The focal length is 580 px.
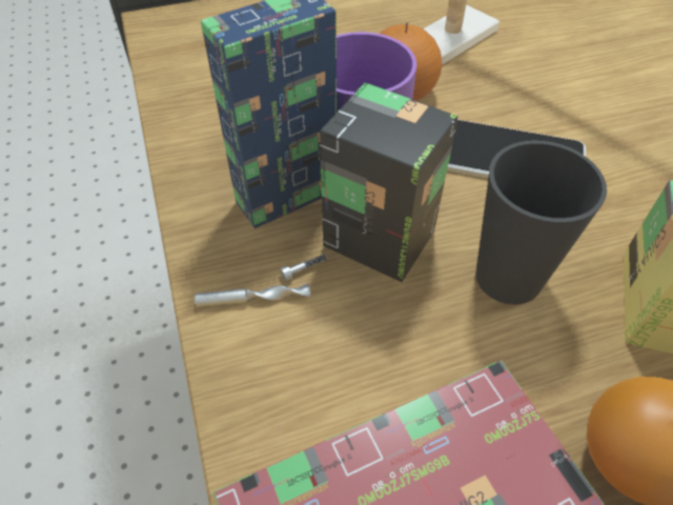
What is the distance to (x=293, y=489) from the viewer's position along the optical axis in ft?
1.15

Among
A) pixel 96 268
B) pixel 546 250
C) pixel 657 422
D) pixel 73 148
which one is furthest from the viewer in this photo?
pixel 73 148

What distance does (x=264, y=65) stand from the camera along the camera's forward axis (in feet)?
1.30

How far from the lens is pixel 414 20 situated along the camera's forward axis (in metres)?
0.72

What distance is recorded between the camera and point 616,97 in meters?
0.62

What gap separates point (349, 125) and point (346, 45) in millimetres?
162

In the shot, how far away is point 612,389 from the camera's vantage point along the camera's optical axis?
36.2cm

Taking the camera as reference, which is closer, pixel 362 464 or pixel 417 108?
pixel 362 464

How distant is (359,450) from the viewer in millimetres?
366

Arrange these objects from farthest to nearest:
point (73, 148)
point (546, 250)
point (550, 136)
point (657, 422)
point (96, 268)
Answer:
point (73, 148) > point (96, 268) > point (550, 136) > point (546, 250) > point (657, 422)

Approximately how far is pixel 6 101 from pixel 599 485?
75.90 inches

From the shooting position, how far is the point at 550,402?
1.344ft

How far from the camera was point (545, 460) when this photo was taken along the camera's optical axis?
36.3cm

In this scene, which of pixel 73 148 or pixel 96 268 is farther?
pixel 73 148

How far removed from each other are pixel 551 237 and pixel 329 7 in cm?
21.4

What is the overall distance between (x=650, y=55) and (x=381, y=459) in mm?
578

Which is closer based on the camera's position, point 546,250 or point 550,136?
point 546,250

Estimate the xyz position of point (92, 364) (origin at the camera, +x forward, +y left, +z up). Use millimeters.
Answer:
(1228, 514, -235)

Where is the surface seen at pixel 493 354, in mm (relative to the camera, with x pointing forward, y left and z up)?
(433, -116, -75)

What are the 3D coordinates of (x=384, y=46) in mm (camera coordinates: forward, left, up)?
(525, -43, 185)

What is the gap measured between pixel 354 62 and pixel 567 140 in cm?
22.0

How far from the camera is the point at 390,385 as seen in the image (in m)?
0.42

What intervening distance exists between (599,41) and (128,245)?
1.13 meters
